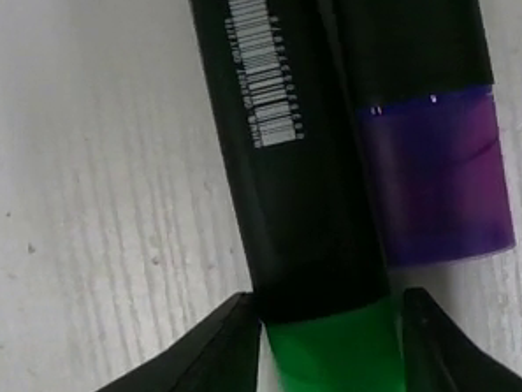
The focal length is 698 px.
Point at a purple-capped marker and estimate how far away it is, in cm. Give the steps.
Location: (405, 18)
Edges: (337, 33), (479, 5)
Apparent span = √((479 - 337)² + (33 - 5)²) = 145 px
Physical span ≈ 2.7 cm
Depth = focal length · physical span / apparent span = 698 · 2.7 / 145 = 13.0 cm
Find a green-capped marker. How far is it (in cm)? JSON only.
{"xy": [292, 196], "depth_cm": 13.5}
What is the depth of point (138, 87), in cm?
14.6
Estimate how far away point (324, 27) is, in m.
0.137
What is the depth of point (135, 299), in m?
0.156
